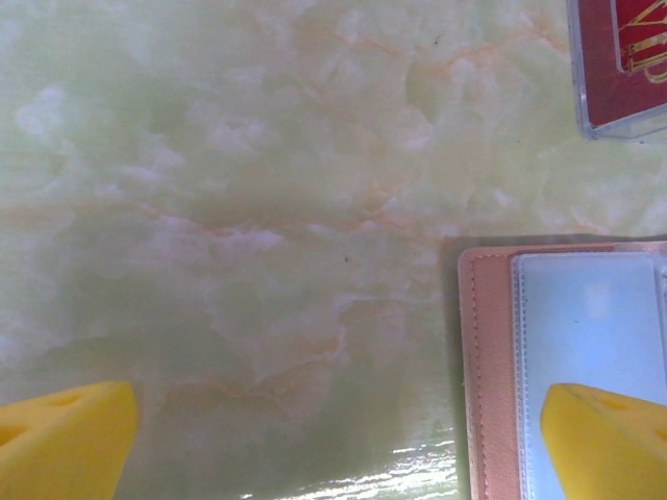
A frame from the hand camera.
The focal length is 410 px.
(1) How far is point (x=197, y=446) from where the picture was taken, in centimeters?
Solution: Around 11 centimeters.
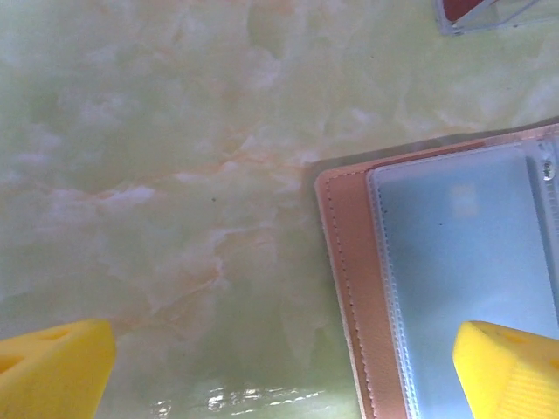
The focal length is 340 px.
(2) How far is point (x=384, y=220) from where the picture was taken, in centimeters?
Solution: Around 11 centimeters.
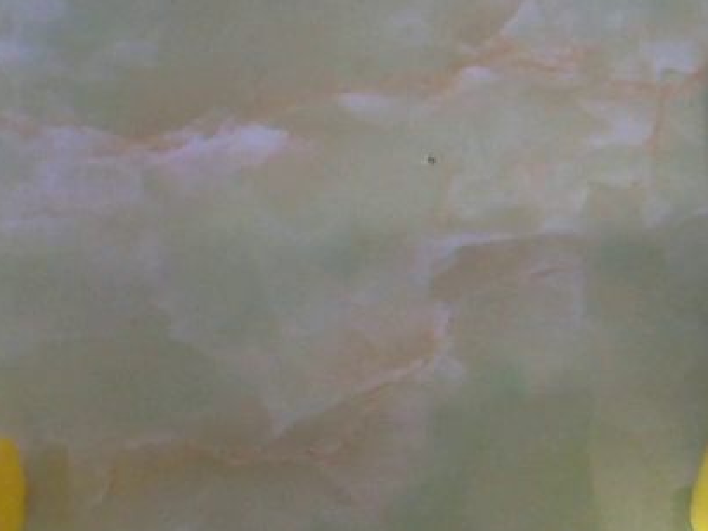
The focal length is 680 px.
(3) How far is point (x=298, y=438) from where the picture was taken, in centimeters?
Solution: Around 10 centimeters.
